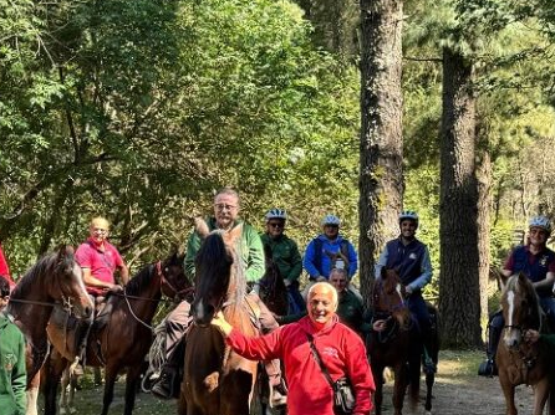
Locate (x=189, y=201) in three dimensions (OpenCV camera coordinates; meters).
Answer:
(-1.75, -0.11, 18.66)

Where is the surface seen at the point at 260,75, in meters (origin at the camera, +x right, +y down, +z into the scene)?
(-0.33, -2.57, 18.35)

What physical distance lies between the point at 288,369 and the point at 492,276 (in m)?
34.5

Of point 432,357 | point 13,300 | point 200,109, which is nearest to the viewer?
point 13,300

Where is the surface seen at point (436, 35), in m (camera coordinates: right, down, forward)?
(3.25, -3.52, 19.35)

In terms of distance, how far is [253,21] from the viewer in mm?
19254

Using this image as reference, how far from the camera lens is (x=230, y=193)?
25.9ft

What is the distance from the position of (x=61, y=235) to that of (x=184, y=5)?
5.24m

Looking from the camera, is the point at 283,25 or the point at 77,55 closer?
the point at 77,55

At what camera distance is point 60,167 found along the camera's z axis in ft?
55.7

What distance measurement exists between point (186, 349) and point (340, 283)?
364 cm

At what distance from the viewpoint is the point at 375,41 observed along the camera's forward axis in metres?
16.8

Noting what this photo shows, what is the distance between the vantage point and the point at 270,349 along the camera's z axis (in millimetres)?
6661

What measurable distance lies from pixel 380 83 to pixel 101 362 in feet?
24.0

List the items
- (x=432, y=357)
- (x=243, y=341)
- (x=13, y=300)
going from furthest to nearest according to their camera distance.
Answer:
(x=432, y=357)
(x=13, y=300)
(x=243, y=341)

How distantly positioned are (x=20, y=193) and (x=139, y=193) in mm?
2201

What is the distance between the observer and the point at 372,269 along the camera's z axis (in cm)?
1669

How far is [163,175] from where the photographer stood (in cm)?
1758

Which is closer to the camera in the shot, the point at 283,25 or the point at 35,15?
the point at 35,15

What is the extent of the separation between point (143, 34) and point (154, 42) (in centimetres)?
23

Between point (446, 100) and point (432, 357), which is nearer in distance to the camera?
point (432, 357)

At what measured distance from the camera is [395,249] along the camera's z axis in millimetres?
12173

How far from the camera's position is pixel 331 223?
12.3 meters
